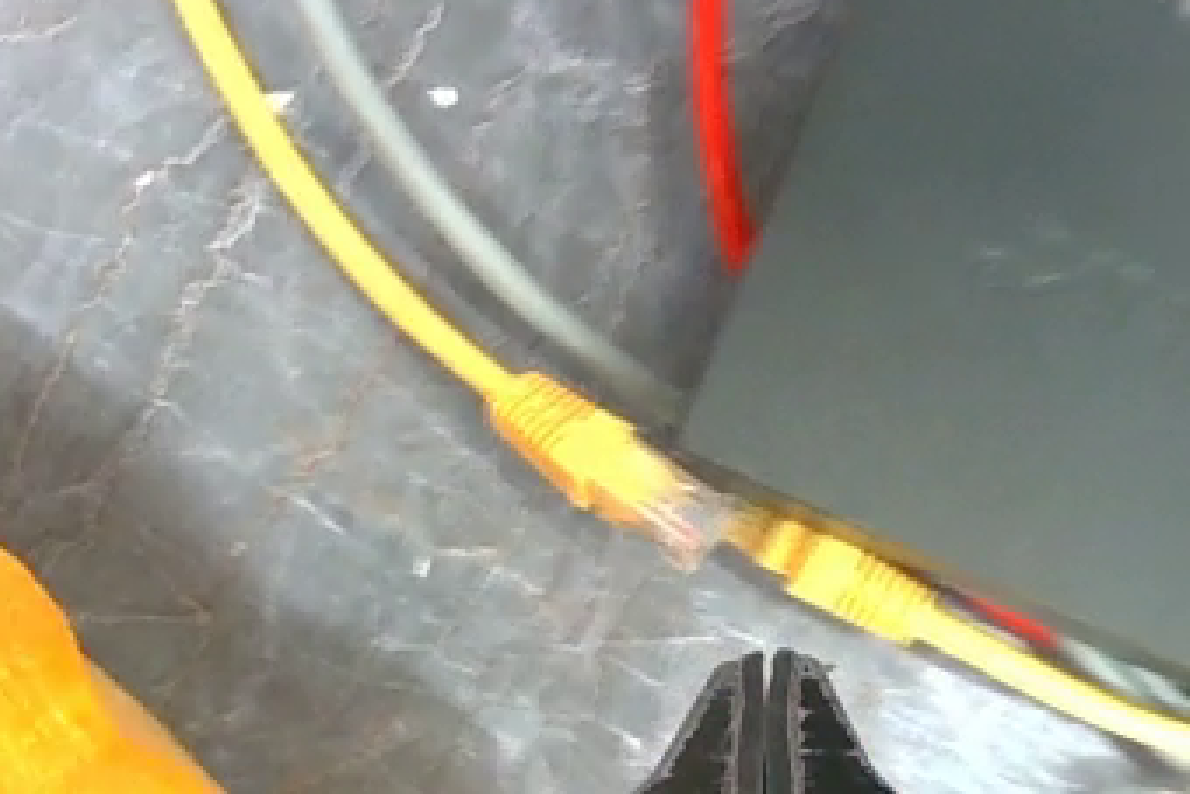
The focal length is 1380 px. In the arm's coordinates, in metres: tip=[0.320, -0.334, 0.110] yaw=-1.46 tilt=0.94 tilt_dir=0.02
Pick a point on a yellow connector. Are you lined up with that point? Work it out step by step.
Yellow connector: at (596, 459)
Spot straight below the gripper: (710, 656)
Gap right in the image ~ -0.020 m
Gap up in the image ~ 0.031 m
Image right, in the arm's axes = (cos(yaw), sin(yaw)) = (cos(-1.46), sin(-1.46)) = (0.111, -0.994)
Image up, in the arm's axes = (-sin(yaw), cos(yaw)) = (0.994, 0.111)
Move = gap right * image right + gap up * image up = -0.020 * (0.111, -0.994) + 0.031 * (0.994, 0.111) = (0.029, 0.023) m
New position = tip + move = (0.320, -0.334) + (0.029, 0.023) = (0.349, -0.311) m
Length of the move = sqrt(0.029**2 + 0.023**2) = 0.037 m
Lined up (within 0.02 m)? 0.037 >= 0.02, so no
